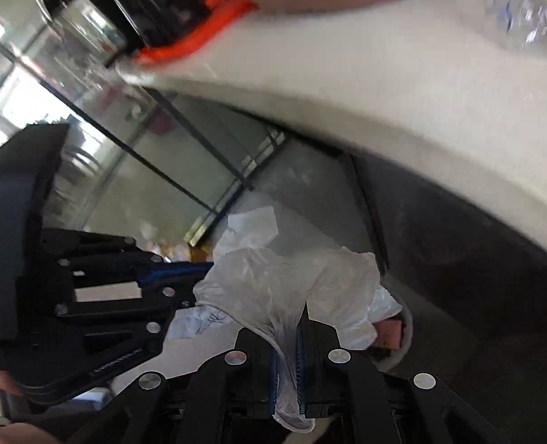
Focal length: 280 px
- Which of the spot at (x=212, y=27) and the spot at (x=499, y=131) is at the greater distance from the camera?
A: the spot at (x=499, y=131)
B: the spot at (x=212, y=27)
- B
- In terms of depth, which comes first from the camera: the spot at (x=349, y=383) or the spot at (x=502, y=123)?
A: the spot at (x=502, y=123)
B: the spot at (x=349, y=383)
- B
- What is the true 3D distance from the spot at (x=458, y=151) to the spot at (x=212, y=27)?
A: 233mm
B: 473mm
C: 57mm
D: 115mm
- B
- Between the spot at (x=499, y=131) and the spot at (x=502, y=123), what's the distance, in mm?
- 9mm
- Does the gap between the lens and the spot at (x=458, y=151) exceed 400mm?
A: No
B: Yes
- A
